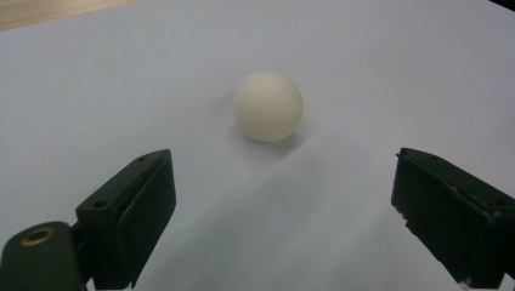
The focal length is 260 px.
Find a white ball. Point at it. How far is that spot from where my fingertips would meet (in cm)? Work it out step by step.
Where the fingertips would meet: at (281, 160), depth: about 11.2 cm
White ball: at (269, 106), depth: about 13.4 cm
Forward = object depth - fingertip depth = 13.4 - 11.2 = 2.2 cm
Right of the fingertips: about -0.4 cm
Down from the fingertips: about -2.6 cm
Distance = sqrt(forward^2 + right^2 + down^2) = sqrt(2.2^2 + (-0.4)^2 + (-2.6)^2) = 3.4 cm
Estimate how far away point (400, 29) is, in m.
0.256
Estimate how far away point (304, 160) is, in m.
0.155
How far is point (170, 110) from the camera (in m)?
0.166
